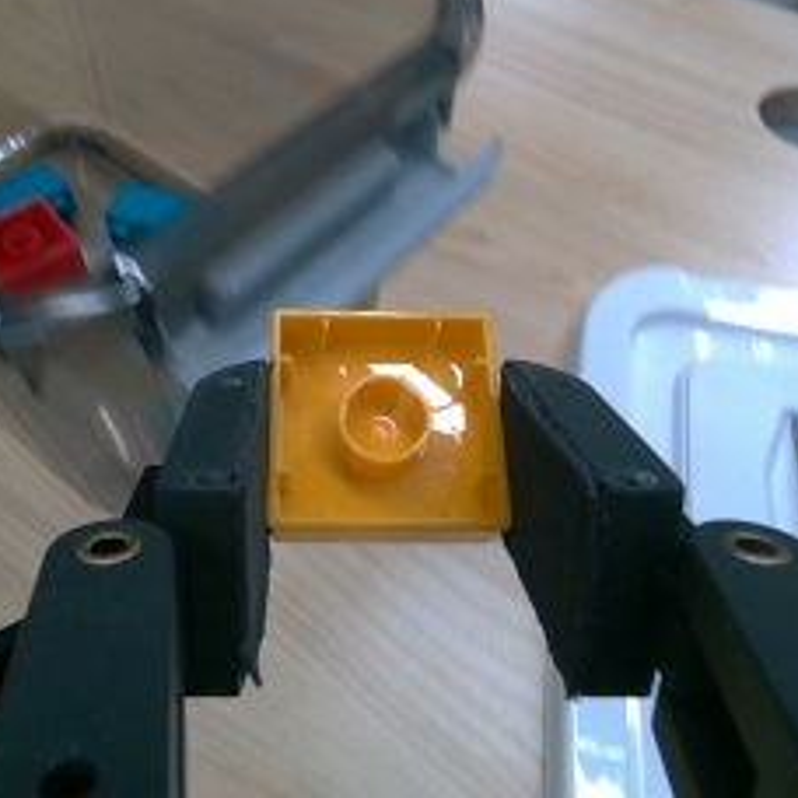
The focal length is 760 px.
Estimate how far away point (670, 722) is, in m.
0.07
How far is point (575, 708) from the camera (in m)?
0.20
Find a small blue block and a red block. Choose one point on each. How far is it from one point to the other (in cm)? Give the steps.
Small blue block: pixel (131, 201), depth ~ 30.2 cm
Red block: pixel (22, 239), depth ~ 28.7 cm
Offset across the image ~ 4.2 cm
Depth offset = 30.2 - 28.7 = 1.5 cm
Total distance = sqrt(offset across the image**2 + depth offset**2) = sqrt(4.2**2 + 1.5**2) = 4.5 cm
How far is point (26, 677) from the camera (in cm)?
5.6
